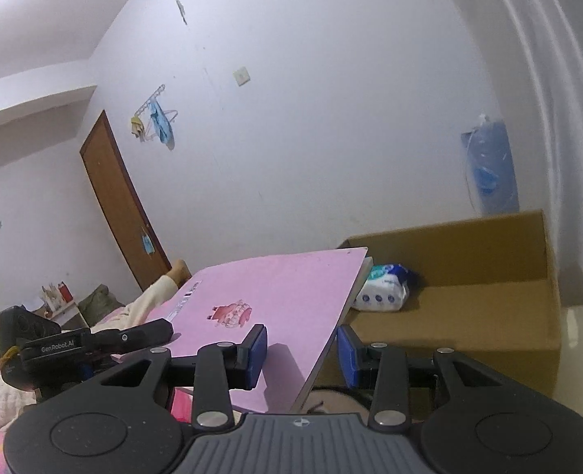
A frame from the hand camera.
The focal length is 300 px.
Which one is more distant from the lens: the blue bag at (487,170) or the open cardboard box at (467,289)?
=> the blue bag
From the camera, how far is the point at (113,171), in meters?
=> roughly 2.219 meters
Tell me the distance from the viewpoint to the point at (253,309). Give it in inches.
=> roughly 7.0 inches
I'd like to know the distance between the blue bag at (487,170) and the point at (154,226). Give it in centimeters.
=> roughly 222.4 centimeters
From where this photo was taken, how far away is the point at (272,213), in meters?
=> roughly 1.641 meters
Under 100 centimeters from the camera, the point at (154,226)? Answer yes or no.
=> no
